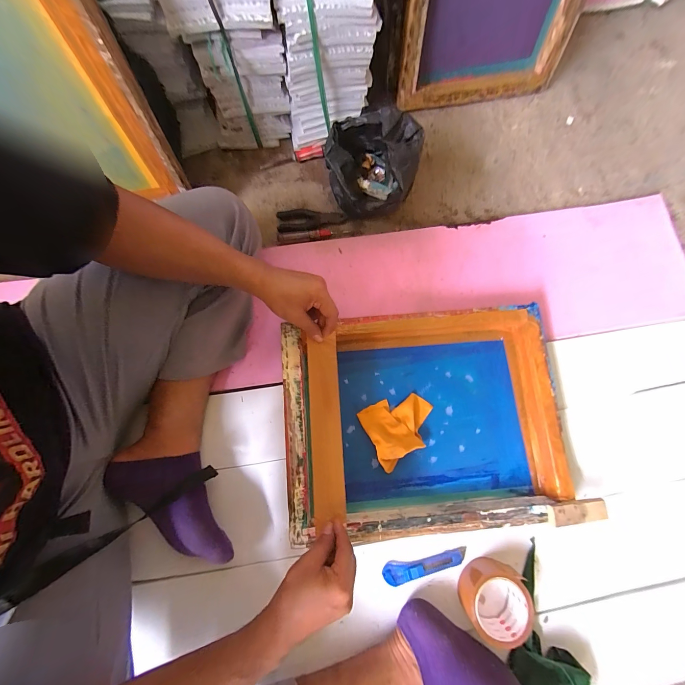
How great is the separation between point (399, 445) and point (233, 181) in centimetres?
64.0

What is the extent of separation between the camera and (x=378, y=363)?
1.815ft

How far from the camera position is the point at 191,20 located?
41.8 centimetres

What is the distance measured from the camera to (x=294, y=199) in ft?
2.028

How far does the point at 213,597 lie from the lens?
1.540ft

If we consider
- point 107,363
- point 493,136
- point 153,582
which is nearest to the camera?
point 107,363

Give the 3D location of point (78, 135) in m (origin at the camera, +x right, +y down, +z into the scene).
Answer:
(-0.412, -0.324, 0.454)

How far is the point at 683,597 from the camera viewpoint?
1.521 ft

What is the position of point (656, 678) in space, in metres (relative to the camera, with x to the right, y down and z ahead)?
(0.484, 0.518, 0.448)

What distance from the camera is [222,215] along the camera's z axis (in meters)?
0.467

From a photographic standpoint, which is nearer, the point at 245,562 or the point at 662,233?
the point at 245,562

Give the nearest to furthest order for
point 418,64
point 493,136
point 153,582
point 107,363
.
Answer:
point 107,363
point 153,582
point 418,64
point 493,136

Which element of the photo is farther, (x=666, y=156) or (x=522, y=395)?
(x=666, y=156)

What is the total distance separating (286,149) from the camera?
65.1 centimetres

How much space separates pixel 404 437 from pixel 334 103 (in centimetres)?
66.7

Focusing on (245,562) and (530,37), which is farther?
(530,37)

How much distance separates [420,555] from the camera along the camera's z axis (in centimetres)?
49.1

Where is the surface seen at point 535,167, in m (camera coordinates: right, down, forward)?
(0.423, -0.384, 0.638)

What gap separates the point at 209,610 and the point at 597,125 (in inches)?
47.79

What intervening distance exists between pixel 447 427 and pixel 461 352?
14.2cm

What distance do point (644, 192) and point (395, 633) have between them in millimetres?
969

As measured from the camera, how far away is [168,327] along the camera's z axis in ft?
1.431

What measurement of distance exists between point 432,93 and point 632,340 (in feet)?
2.135
